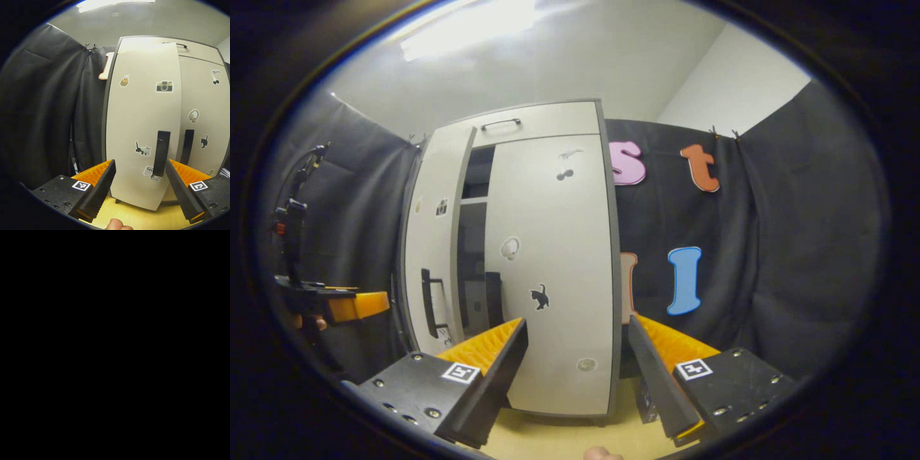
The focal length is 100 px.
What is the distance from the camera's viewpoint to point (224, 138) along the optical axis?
0.21m

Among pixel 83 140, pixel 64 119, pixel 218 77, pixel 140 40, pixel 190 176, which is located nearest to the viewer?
pixel 190 176

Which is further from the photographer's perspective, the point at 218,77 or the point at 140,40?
the point at 140,40

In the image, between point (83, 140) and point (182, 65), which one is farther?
point (83, 140)

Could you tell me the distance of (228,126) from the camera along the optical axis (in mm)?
204

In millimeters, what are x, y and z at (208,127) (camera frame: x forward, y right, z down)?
(249, 326, 51)

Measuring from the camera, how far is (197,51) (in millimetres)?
266

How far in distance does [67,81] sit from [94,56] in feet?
1.50

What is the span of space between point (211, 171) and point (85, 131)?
0.90 meters

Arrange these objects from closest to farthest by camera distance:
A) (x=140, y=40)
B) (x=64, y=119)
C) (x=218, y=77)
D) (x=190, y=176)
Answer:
(x=190, y=176) < (x=218, y=77) < (x=140, y=40) < (x=64, y=119)

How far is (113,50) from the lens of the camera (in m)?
0.83

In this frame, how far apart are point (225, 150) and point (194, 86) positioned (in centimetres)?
33.5

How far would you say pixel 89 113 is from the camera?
0.85m

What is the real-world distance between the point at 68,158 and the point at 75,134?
0.25 meters

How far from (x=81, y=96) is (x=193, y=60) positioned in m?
0.84

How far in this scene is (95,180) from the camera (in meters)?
0.09

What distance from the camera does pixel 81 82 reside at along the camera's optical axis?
0.86 m

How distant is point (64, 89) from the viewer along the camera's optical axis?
70.0 cm

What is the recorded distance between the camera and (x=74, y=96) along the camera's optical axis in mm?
809

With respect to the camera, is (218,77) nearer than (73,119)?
Yes

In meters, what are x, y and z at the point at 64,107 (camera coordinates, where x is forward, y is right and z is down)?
(0.721, -0.394, -0.064)

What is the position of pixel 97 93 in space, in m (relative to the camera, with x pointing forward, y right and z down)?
(0.842, -0.157, -0.206)

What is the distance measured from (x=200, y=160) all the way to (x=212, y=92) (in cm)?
31.1
